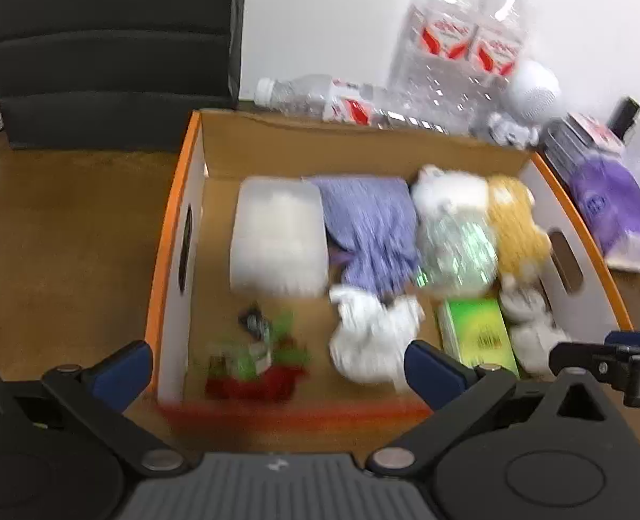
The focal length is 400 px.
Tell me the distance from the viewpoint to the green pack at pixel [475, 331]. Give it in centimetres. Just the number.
27
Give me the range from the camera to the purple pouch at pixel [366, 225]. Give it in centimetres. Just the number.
28
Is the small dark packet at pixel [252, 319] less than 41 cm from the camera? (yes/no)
Yes
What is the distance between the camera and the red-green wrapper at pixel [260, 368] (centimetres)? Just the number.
23
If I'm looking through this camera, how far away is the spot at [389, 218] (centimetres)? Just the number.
28
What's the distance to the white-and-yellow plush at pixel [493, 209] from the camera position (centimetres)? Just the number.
31
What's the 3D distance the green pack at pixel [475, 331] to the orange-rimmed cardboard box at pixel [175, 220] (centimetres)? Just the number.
21
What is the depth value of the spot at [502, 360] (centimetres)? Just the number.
26
